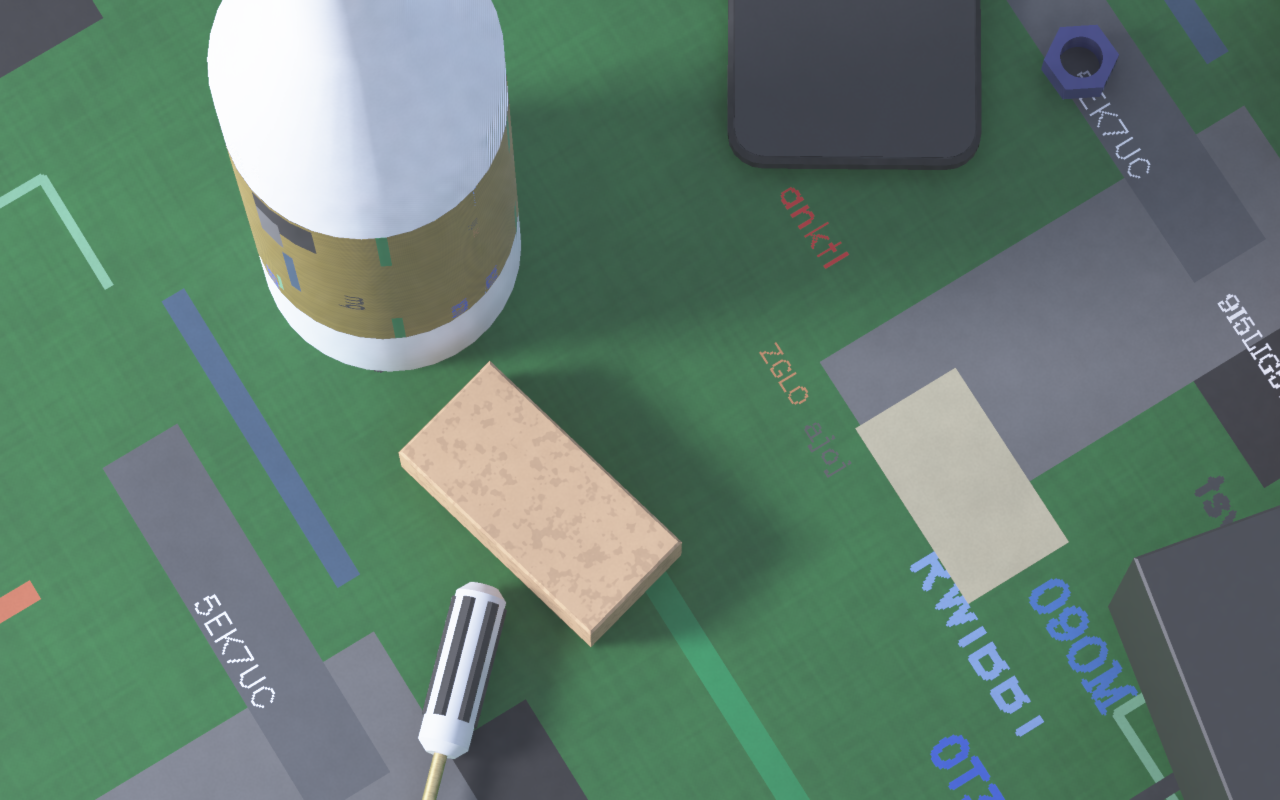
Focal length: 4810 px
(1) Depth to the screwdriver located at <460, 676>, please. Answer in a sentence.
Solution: The depth is 1.37 m.
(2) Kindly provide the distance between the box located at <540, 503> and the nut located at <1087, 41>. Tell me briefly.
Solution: Roughly 0.21 m.
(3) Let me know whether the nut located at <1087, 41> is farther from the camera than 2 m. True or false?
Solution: false
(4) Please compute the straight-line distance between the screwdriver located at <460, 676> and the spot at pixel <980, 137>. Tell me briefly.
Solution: About 0.22 m, straight-line.
